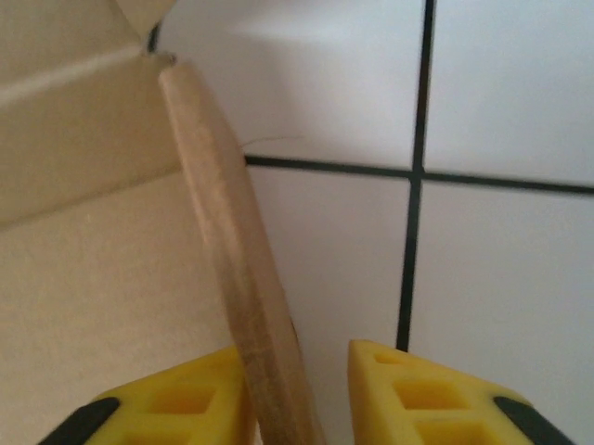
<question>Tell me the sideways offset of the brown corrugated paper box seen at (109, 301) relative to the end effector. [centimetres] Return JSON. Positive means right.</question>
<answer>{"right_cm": -6}</answer>
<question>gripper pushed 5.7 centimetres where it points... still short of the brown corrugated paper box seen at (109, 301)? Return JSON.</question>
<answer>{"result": false}</answer>
